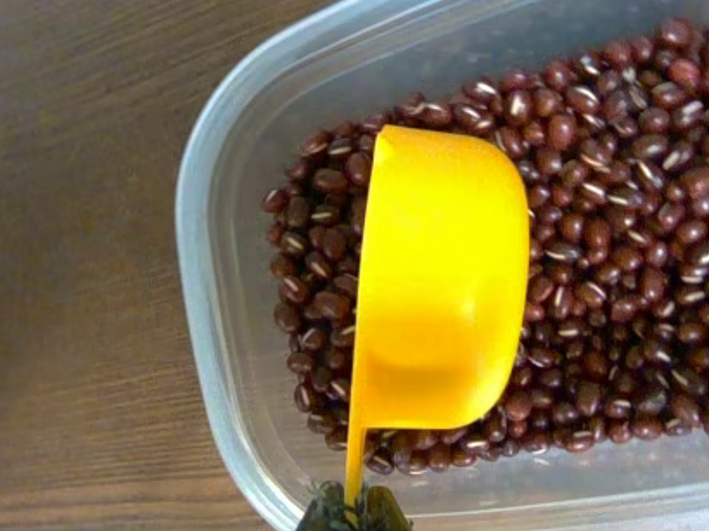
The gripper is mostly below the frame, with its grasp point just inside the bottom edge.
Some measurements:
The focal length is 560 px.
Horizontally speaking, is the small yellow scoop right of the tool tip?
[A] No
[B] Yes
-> B
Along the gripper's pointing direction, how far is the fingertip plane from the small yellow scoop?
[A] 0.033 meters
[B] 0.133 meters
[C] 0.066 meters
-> A
